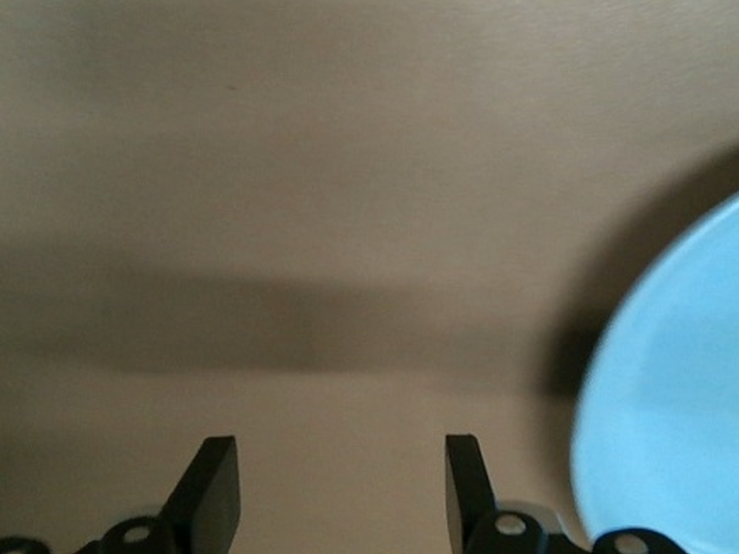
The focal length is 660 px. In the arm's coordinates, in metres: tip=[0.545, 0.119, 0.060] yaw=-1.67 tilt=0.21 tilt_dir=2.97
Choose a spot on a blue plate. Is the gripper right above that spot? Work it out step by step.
Blue plate: at (731, 432)
Where the gripper would land: (352, 338)
Gap right in the image ≈ 0.135 m
Gap up in the image ≈ -0.037 m
Image right, in the arm's axes = (cos(yaw), sin(yaw)) = (cos(-1.67), sin(-1.67)) = (-0.099, -0.995)
Image up, in the arm's axes = (-sin(yaw), cos(yaw)) = (0.995, -0.099)
Move = gap right · image right + gap up · image up = 0.135 · (-0.099, -0.995) + (-0.037) · (0.995, -0.099) = (-0.050, -0.131) m
Goal = tip + move = (0.545, 0.119) + (-0.050, -0.131) = (0.495, -0.012) m
Length of the move = √((-0.050)² + (-0.131)²) = 0.140 m
Lined up (within 0.02 m)? 0.140 ≥ 0.02, so no
